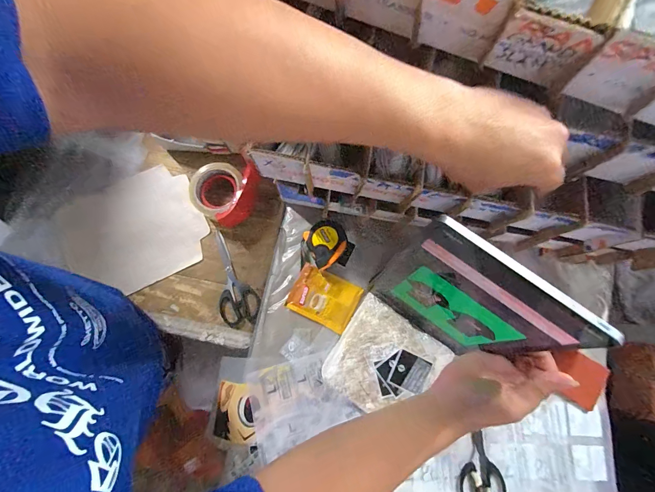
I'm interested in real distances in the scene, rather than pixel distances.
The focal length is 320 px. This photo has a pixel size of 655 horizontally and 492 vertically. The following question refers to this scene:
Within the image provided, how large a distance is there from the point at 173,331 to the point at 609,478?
0.77 metres

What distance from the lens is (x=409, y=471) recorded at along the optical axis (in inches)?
12.48

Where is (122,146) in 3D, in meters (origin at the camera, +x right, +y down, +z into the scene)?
(-0.411, -0.199, 0.647)

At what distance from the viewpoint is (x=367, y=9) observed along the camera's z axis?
0.28 m

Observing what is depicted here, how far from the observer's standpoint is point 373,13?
0.29 meters

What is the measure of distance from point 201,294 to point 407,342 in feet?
1.24

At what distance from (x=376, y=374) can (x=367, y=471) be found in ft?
0.44

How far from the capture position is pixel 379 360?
44.5 centimetres

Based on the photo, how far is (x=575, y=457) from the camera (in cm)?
53.3

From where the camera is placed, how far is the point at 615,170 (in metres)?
0.33

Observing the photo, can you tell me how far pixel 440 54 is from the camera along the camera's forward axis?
0.973ft

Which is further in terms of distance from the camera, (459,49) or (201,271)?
(201,271)

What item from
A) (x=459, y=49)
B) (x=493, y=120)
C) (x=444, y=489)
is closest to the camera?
(x=493, y=120)

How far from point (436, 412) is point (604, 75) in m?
0.33

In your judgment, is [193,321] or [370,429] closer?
[370,429]

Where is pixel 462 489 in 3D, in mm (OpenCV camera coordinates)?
(220, 395, 525)

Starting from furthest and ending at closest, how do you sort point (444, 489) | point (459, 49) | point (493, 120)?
point (444, 489) > point (459, 49) > point (493, 120)

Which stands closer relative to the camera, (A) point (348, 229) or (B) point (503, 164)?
(B) point (503, 164)

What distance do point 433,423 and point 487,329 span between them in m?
0.11

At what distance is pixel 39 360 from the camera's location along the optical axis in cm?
27.5

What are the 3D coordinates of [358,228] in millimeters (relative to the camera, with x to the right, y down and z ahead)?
(58, -31, 593)

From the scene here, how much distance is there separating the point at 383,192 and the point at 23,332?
362 mm

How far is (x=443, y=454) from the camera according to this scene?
21.33 inches
